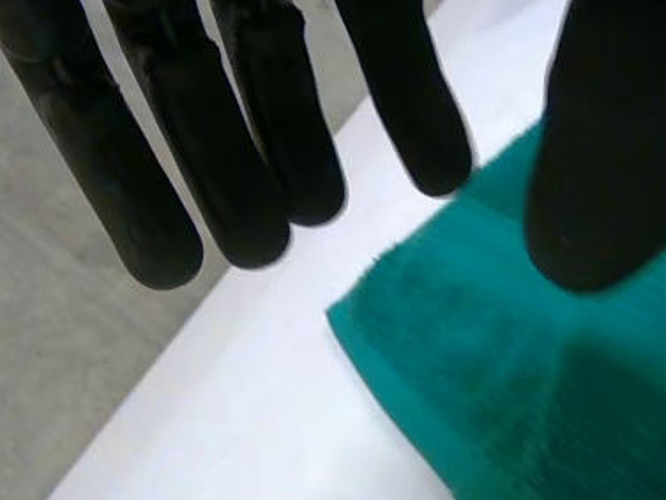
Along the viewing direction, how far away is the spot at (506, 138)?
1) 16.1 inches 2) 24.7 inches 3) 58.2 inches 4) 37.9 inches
1) 16.1 inches
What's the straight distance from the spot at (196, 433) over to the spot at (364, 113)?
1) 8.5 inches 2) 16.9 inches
2) 16.9 inches
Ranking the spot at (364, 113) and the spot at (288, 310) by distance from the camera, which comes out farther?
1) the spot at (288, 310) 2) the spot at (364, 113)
2) the spot at (364, 113)
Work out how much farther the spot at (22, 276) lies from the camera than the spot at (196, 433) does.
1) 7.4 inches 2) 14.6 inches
1) 7.4 inches
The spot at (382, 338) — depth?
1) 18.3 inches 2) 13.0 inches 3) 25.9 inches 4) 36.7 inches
2) 13.0 inches
